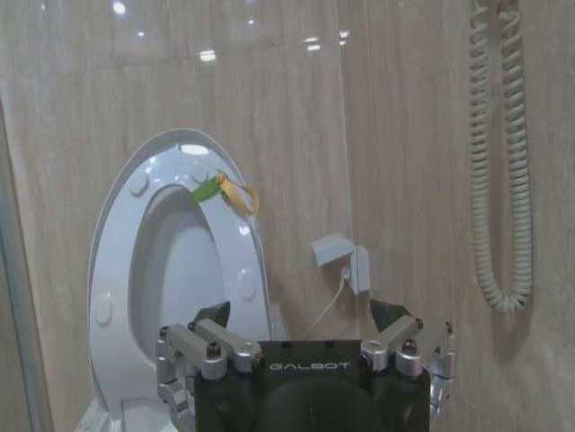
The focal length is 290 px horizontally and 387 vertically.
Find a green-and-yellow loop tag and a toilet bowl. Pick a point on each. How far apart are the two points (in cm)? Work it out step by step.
Green-and-yellow loop tag: pixel (218, 184), depth ≈ 61.7 cm
Toilet bowl: pixel (171, 256), depth ≈ 69.5 cm
Offset across the image ≈ 18.2 cm
Depth offset = 69.5 − 61.7 = 7.8 cm
Total distance = √(offset across the image² + depth offset²) = √(18.2² + 7.8²) = 19.8 cm
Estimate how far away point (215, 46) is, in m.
0.917
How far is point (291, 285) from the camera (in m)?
1.001
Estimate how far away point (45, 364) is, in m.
0.947
